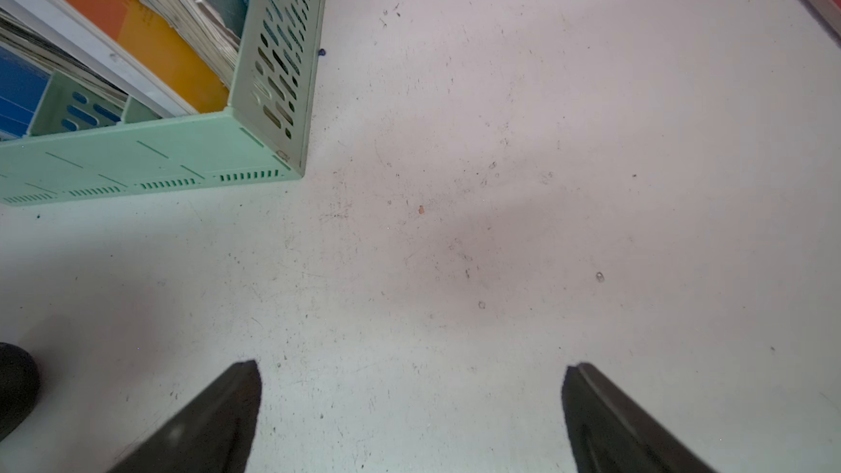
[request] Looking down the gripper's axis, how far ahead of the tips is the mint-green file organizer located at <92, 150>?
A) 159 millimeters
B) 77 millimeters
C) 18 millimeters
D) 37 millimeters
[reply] A)
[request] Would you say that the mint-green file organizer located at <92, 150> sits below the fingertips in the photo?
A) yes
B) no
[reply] B)
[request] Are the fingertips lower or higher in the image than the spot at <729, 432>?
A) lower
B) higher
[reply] B)
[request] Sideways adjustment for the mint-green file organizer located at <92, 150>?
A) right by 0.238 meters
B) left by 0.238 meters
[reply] B)
